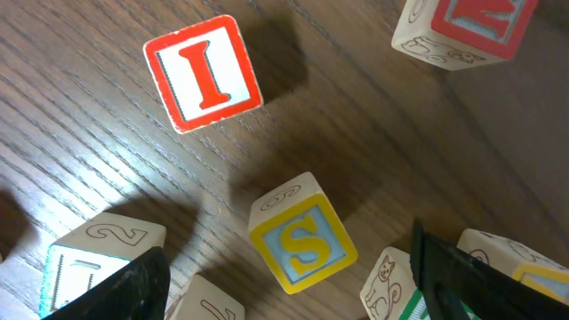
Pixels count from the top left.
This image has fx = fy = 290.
Laterally, the pale wooden cube at pixel (202, 302) lies away from the gripper tips by 0.03 meters left.
In the camera picture, the vertical way to aim at the red-lettered cube at pixel (198, 61) is up.
The distance from the camera to the pale wooden cube at pixel (202, 302) comes out to 0.12 meters.
Ignoring sideways offset, the red-lettered cube at pixel (198, 61) is ahead of the fingertips along the approach axis by 0.02 meters.
